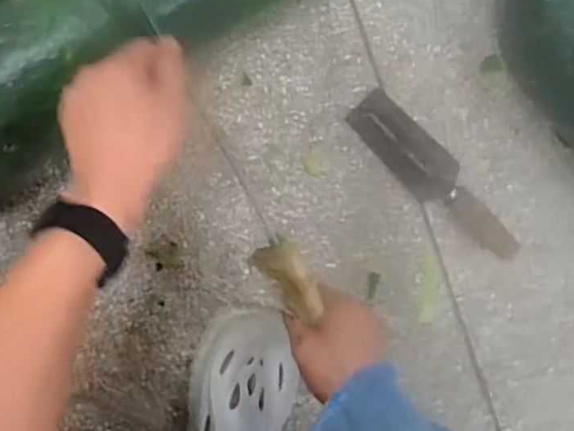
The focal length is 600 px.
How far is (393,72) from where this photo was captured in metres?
0.677

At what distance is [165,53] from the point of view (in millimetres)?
423

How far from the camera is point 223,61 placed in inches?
24.72

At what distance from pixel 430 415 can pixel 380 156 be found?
322 mm

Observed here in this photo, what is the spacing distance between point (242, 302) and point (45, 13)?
37.2cm

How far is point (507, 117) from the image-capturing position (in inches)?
28.78

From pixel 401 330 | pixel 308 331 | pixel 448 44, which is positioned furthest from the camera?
pixel 401 330

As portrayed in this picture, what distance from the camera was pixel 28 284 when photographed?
1.136ft

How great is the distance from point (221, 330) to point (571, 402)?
48.5cm

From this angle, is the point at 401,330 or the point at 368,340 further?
the point at 401,330

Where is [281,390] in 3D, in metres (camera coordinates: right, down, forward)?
(-0.009, 0.176, 0.667)

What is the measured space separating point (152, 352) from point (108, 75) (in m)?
0.369

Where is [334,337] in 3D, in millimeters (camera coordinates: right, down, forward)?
(38, 98, 537)

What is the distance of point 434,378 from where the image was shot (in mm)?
787

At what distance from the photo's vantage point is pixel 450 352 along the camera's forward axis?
0.786m

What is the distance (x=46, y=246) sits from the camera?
36.3 centimetres

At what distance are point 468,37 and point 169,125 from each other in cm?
43.6

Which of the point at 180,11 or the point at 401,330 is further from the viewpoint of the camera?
the point at 401,330

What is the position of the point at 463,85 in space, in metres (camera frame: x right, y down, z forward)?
(0.207, -0.157, 0.705)

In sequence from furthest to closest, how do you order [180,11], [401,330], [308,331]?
[401,330], [308,331], [180,11]

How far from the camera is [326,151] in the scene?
26.79 inches

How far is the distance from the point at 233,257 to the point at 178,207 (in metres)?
0.083
